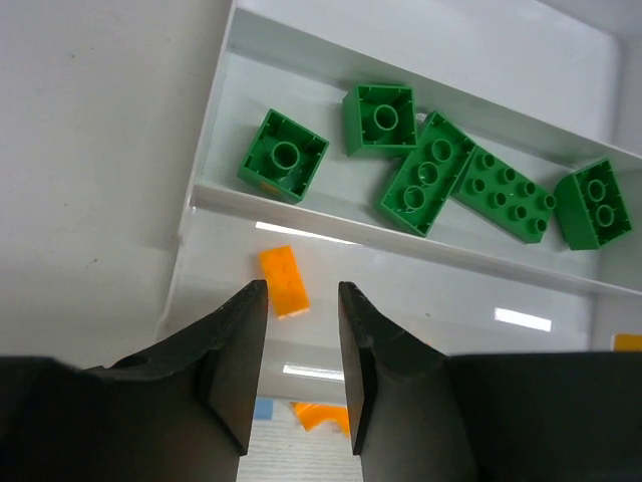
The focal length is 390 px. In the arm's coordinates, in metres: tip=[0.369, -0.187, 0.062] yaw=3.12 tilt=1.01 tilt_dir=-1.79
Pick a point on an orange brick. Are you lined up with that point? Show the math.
Orange brick: at (283, 282)
Going straight down, the gripper lands at: (285, 288)
Error right in the picture ≈ -0.001 m
Error up in the picture ≈ 0.003 m
Picture right, in the arm's axes = (cos(yaw), sin(yaw)) = (cos(3.12), sin(3.12)) = (-1.000, 0.022)
Picture up, in the arm's axes = (-sin(yaw), cos(yaw)) = (-0.022, -1.000)
Move = error right * picture right + error up * picture up = -0.001 * (-1.000, 0.022) + 0.003 * (-0.022, -1.000) = (0.001, -0.003) m
Target = tip + move = (0.369, -0.187) + (0.001, -0.003) = (0.370, -0.190) m
Distance to move = sqrt(0.001^2 + (-0.003)^2) = 0.003 m
Lined up (within 0.02 m)? 0.003 < 0.02, so yes
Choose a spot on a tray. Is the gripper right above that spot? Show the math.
Tray: at (302, 41)
Going straight down, the gripper lands at: (285, 288)
Error right in the picture ≈ 0.003 m
Error up in the picture ≈ 0.116 m
Picture right, in the arm's axes = (cos(yaw), sin(yaw)) = (cos(3.12), sin(3.12)) = (-1.000, 0.022)
Picture up, in the arm's axes = (-sin(yaw), cos(yaw)) = (-0.022, -1.000)
Move = error right * picture right + error up * picture up = 0.003 * (-1.000, 0.022) + 0.116 * (-0.022, -1.000) = (-0.006, -0.116) m
Target = tip + move = (0.369, -0.187) + (-0.006, -0.116) = (0.363, -0.303) m
Distance to move = sqrt((-0.006)^2 + (-0.116)^2) = 0.116 m
Lined up (within 0.02 m)? 0.116 >= 0.02, so no
